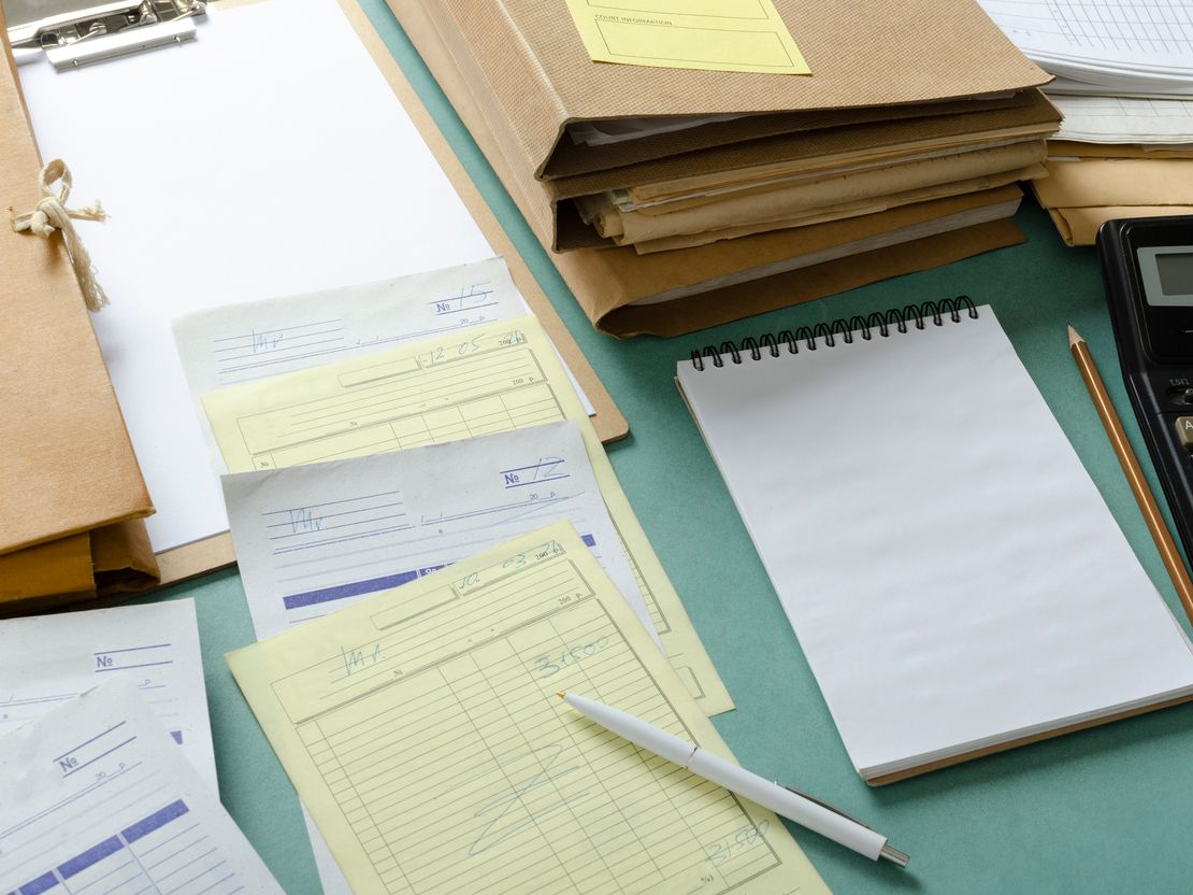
In this picture, how far from the camera is the white pen in mm? Approximately 710 mm.
In this picture, how far from the camera is the white notepad page in mm? Approximately 787 mm.
In this picture, how far from the camera is the pencil @ (x=1149, y=510) in mm? Approximately 805 mm.
In this picture, how far from the camera is the point at (x=958, y=685) in mm? Approximately 746 mm.
In this picture, how far from the camera is the point at (x=562, y=42) in mm? Approximately 802 mm.
In this picture, how far from the camera is the point at (x=151, y=297) in mm? Approximately 840 mm.
